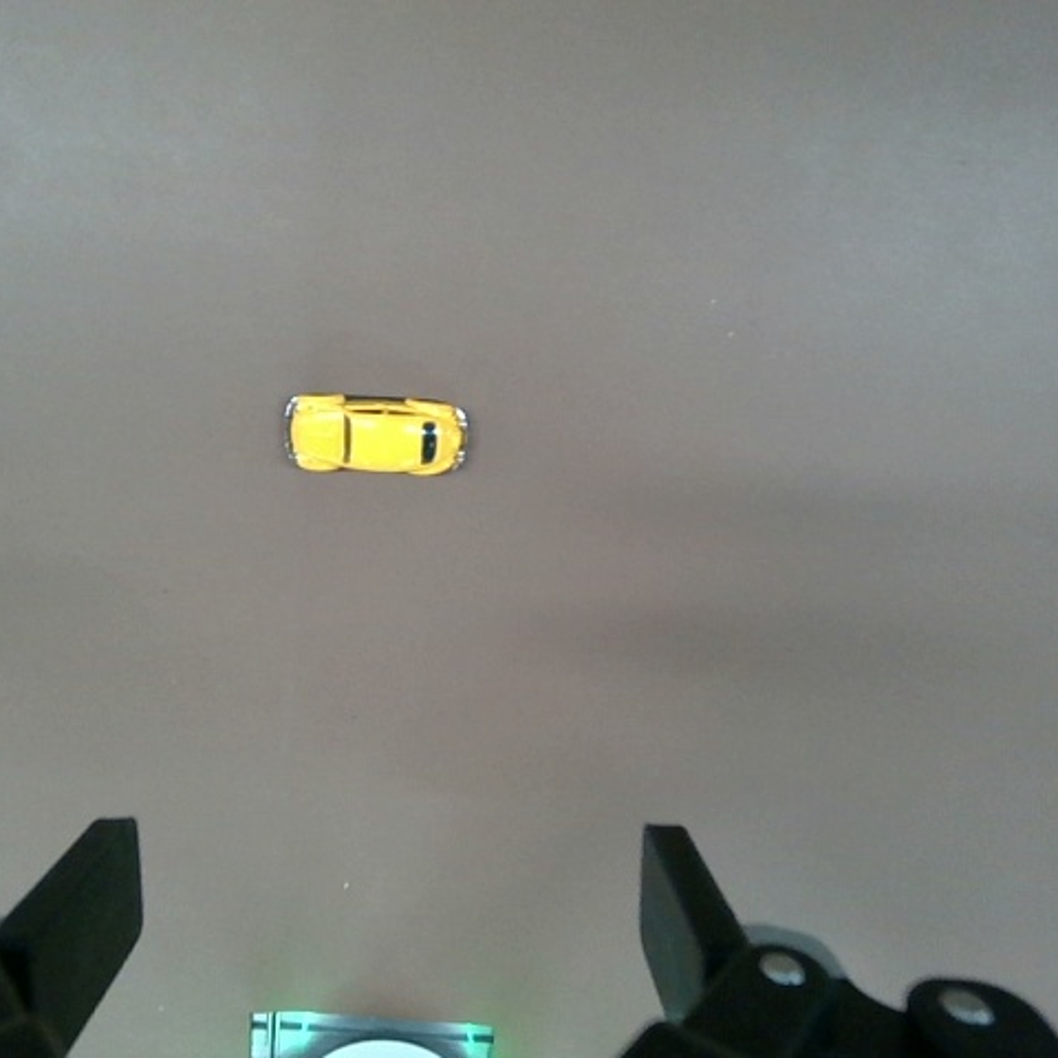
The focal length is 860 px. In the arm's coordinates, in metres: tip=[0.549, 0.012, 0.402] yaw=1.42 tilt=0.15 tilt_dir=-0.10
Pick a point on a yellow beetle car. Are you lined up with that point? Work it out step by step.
Yellow beetle car: pixel (333, 430)
Where the gripper would land: (426, 471)
Offset right in the image ≈ -0.055 m
Offset up in the image ≈ 0.026 m
Image right, in the arm's axes = (cos(yaw), sin(yaw)) = (cos(1.42), sin(1.42)) = (0.150, 0.989)
Image up, in the arm's axes = (-sin(yaw), cos(yaw)) = (-0.989, 0.150)
Move = offset right × image right + offset up × image up = -0.055 × (0.150, 0.989) + 0.026 × (-0.989, 0.150) = (-0.034, -0.050) m
New position = tip + move = (0.549, 0.012) + (-0.034, -0.050) = (0.515, -0.038) m
Length of the move = √((-0.034)² + (-0.050)²) = 0.060 m
Lined up (within 0.02 m)? 0.060 ≥ 0.02, so no
